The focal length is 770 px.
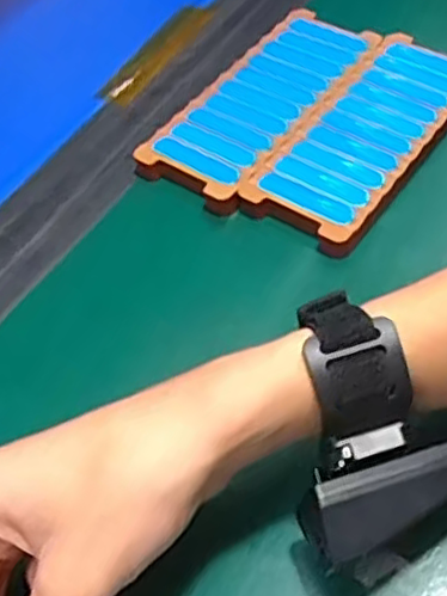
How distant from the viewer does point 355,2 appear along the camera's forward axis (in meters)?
0.564

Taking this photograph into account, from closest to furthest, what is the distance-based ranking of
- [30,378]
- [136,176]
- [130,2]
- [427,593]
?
[427,593] → [30,378] → [136,176] → [130,2]

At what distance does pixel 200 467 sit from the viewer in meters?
0.277

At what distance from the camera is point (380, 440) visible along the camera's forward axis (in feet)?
0.970

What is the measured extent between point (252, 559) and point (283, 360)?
0.327ft

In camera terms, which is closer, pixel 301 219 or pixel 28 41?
pixel 301 219

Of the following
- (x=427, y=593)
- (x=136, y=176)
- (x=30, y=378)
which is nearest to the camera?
(x=427, y=593)

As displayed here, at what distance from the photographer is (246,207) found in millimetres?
440

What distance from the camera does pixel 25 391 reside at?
1.319 feet

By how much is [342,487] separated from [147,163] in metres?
0.247

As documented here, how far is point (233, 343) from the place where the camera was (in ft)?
1.343

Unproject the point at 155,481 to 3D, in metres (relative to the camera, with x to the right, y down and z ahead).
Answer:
(-0.022, 0.062, 0.276)

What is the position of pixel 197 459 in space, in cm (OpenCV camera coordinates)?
(-0.8, 5.5, 27.7)

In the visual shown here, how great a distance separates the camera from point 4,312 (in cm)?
42.7

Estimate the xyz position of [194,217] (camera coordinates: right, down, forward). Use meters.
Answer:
(-0.016, -0.047, 0.451)

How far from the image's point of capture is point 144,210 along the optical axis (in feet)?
1.509

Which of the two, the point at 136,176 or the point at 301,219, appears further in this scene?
the point at 136,176

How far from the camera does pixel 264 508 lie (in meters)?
0.342

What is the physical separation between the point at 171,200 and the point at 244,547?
0.675 feet

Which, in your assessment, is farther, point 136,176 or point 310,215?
point 136,176

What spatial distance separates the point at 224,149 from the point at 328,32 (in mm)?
124

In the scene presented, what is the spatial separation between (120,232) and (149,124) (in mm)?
86

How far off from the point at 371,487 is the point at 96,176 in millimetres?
276
